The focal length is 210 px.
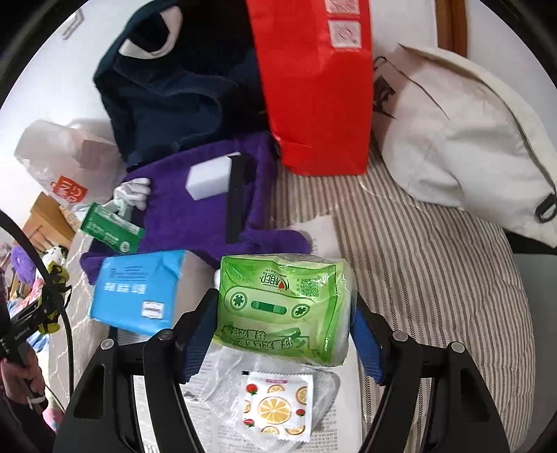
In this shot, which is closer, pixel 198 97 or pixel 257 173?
pixel 257 173

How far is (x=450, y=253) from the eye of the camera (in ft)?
0.59

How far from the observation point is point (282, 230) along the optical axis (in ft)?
0.69

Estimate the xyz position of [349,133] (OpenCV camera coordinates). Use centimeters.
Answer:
(7.4, -11.5, 21.1)

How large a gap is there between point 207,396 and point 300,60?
1.073 ft

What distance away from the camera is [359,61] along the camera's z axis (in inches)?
5.41

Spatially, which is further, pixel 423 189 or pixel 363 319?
pixel 423 189

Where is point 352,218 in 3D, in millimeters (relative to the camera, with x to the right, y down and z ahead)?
(78, -21, 234)

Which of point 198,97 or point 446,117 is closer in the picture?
point 446,117

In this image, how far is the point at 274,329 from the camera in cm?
9.7

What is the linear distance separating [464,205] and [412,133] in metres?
0.10

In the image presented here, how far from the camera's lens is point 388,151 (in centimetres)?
23.1

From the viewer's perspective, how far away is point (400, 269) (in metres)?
0.19

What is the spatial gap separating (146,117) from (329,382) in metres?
0.53

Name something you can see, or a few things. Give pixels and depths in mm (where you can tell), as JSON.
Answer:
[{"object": "fruit-patterned sachet", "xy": [274, 404], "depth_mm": 138}, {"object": "green tissue pack", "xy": [282, 307], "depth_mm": 100}, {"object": "cream cloth bag", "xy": [463, 139]}]

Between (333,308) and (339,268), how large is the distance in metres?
0.02

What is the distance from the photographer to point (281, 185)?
0.28 metres

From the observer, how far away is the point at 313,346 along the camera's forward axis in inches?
3.59
